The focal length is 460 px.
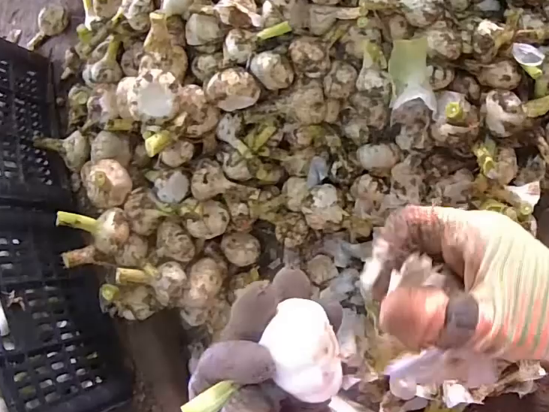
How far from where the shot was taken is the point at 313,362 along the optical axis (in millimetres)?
194

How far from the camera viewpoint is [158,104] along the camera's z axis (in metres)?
0.51

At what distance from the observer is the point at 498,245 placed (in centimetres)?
19.5

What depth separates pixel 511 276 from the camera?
0.615 ft

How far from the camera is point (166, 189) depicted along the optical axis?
0.59m

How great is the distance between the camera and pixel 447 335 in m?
0.18

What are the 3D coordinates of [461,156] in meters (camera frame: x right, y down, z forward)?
(0.237, -0.065, 0.555)

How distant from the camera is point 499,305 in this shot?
0.604 feet

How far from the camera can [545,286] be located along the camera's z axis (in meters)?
0.18

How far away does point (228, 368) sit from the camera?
0.672ft
